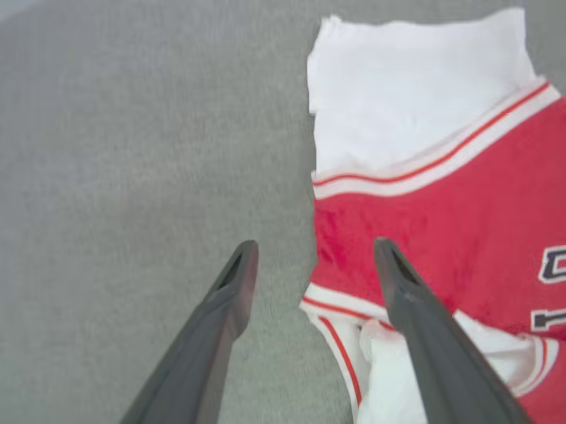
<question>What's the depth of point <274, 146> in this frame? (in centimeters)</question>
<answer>20.6 centimeters</answer>
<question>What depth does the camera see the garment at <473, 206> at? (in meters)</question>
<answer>0.175 meters</answer>
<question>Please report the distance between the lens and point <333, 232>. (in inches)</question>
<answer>7.5 inches</answer>
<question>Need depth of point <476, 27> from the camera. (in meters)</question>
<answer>0.187 meters</answer>
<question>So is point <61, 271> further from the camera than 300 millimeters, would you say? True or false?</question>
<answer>false</answer>
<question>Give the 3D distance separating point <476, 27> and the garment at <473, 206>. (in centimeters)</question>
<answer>13.3 centimeters</answer>
